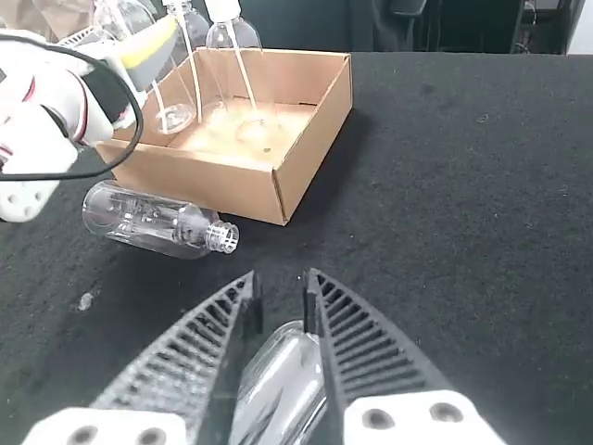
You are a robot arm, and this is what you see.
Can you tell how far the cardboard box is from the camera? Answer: approximately 0.265 metres
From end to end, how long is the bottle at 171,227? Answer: approximately 0.108 metres
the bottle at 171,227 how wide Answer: approximately 0.037 metres
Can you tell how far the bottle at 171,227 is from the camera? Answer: approximately 0.260 metres
